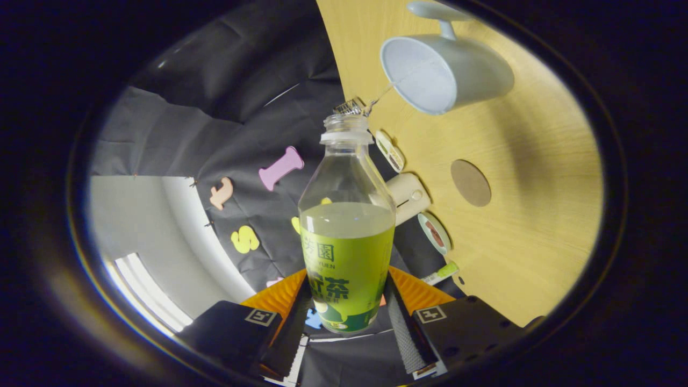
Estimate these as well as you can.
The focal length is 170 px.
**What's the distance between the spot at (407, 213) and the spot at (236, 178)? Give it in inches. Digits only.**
40

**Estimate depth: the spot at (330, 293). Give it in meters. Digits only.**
0.09

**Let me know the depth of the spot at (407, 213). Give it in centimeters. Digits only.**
49

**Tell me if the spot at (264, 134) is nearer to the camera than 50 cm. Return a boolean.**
false

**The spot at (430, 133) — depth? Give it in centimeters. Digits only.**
34

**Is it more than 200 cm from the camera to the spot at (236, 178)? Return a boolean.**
false

